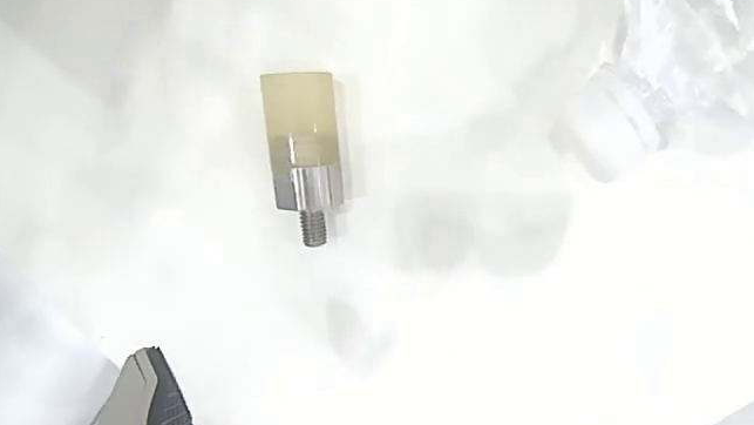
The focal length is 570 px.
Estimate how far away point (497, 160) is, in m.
0.220
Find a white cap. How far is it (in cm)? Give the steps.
Location: (606, 129)
Edge pixels: (576, 96), (644, 157)
Span in the image = √((644 − 576)² + (157 − 96)²) = 91 px
Physical span ≈ 2.9 cm
Depth = focal length × physical span / span in the image = 570 × 2.9 / 91 = 18.2 cm
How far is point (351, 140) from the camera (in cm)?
22.1
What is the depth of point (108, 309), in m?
0.251
